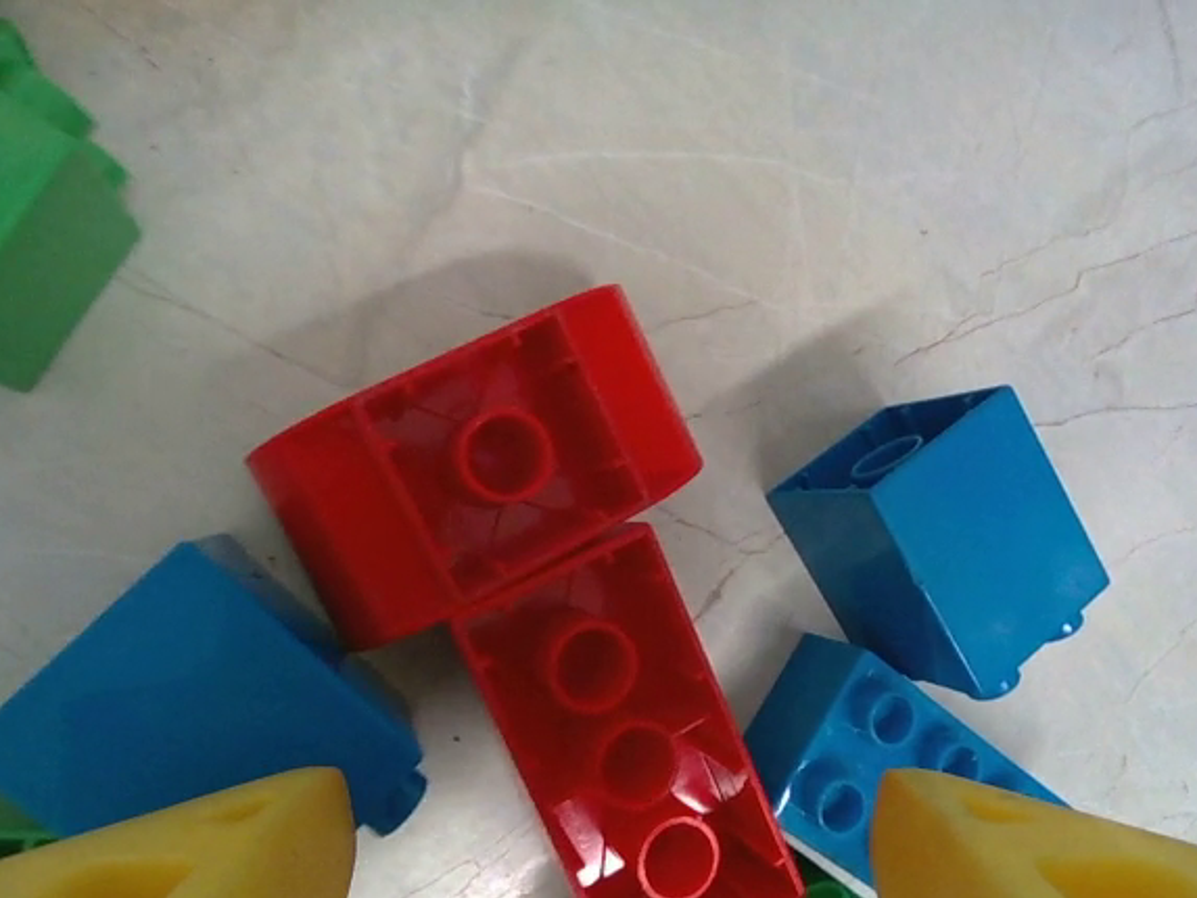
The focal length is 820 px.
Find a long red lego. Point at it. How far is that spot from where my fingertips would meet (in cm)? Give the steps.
Where the fingertips would meet: pixel (613, 814), depth ≈ 9.3 cm
Long red lego: pixel (600, 731), depth ≈ 11.7 cm
Forward = object depth - fingertip depth = 11.7 - 9.3 = 2.4 cm
Right of the fingertips ≈ -0.2 cm
Down from the fingertips ≈ -0.3 cm
Total distance = √(forward² + right² + down²) = √(2.4² + (-0.2)² + (-0.3)²) = 2.4 cm
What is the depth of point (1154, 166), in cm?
17.9
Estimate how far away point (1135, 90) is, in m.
0.178
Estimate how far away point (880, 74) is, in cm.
15.8
